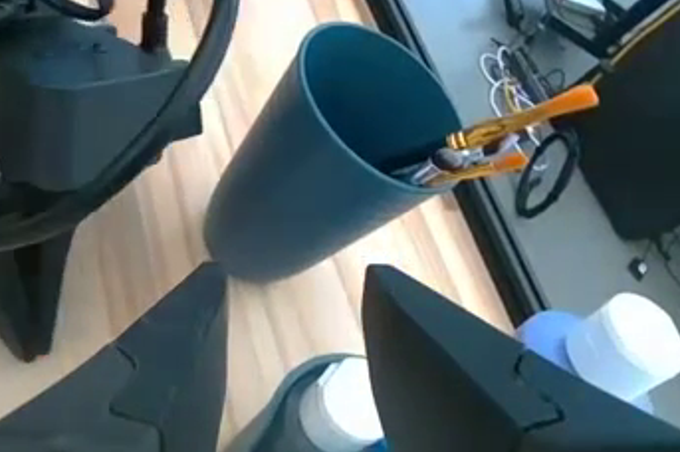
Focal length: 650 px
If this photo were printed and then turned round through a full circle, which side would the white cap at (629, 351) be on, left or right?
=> Right.
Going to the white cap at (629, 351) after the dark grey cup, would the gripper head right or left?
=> Right.
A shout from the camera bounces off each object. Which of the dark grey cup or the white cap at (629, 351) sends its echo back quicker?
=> The white cap.
